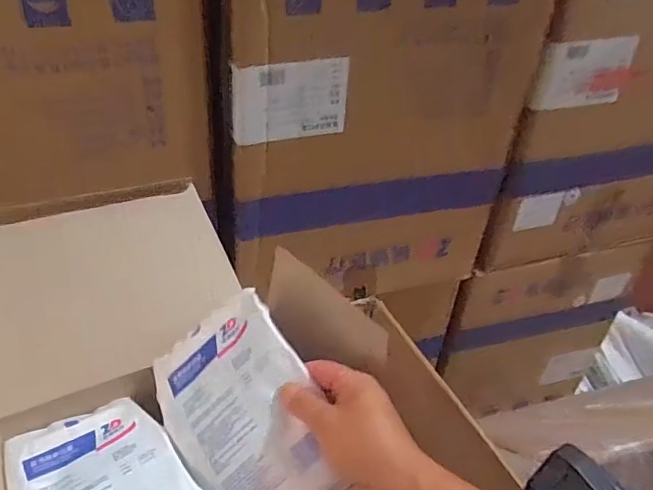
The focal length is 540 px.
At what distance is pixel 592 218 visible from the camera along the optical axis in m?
1.019

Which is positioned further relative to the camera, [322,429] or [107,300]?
[107,300]

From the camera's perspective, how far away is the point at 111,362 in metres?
0.494

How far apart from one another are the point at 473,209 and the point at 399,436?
0.572 meters

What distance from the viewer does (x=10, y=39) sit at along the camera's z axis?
0.508 metres

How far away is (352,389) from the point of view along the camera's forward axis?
0.372 metres

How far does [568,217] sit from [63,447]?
0.893 m

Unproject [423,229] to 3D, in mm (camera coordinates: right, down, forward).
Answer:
(146, -22, 879)

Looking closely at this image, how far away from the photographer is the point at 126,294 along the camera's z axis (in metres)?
0.519

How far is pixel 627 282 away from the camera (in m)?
1.154

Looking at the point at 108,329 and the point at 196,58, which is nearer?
the point at 108,329

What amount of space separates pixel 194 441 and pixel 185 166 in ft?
1.148

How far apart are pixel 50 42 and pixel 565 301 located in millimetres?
1036

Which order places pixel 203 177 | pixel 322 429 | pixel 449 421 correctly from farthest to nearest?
pixel 449 421
pixel 203 177
pixel 322 429

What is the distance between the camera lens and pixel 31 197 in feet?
1.899

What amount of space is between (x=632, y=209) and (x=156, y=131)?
3.227 ft

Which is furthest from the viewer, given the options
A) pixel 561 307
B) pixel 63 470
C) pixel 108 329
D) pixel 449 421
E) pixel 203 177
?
pixel 561 307

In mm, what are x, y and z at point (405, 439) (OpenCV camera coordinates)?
(49, 125, 344)

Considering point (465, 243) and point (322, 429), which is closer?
point (322, 429)

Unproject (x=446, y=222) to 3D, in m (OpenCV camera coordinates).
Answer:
(0.182, -0.032, 0.883)

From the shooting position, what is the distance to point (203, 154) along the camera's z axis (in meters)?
0.653

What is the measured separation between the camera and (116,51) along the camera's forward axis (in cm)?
55.8

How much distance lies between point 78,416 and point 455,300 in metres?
0.739
